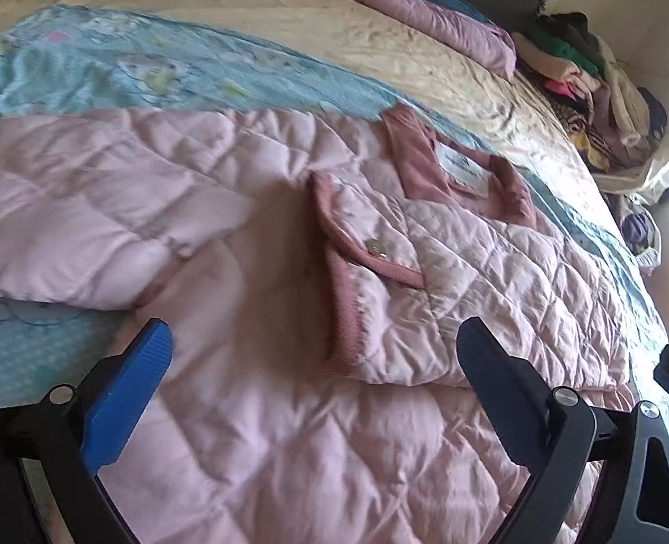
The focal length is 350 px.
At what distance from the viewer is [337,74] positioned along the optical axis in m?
0.43

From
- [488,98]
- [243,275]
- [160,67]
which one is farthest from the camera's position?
[488,98]

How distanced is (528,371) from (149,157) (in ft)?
0.79

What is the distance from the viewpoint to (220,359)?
0.16 meters

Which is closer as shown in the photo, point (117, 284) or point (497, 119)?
point (117, 284)

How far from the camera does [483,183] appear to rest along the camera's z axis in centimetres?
40.1

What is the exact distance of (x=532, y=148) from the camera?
0.69m

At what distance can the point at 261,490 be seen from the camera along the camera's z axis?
0.14 m

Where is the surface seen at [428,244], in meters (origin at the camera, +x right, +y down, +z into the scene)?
(0.068, -0.019, 0.247)

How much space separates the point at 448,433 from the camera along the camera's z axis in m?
0.20

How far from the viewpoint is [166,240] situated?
0.585ft

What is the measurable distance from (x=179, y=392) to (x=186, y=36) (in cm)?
45.5

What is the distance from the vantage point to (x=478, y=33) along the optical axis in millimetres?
930

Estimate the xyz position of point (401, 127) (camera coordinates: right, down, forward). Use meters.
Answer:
(0.073, -0.150, 0.342)

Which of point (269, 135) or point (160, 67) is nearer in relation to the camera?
point (269, 135)

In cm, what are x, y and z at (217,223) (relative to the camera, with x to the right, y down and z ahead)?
(-7.1, -2.9, 20.3)

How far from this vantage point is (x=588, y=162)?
1.39 m

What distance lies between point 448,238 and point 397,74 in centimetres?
45.3

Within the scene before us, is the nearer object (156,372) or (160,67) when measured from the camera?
(156,372)

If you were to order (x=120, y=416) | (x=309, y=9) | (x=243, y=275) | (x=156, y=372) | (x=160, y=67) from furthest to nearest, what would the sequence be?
(x=309, y=9) > (x=160, y=67) > (x=243, y=275) > (x=156, y=372) > (x=120, y=416)

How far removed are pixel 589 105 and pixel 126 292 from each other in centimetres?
193.3

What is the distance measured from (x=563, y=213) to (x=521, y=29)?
1.63m

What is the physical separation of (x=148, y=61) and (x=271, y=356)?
358 millimetres
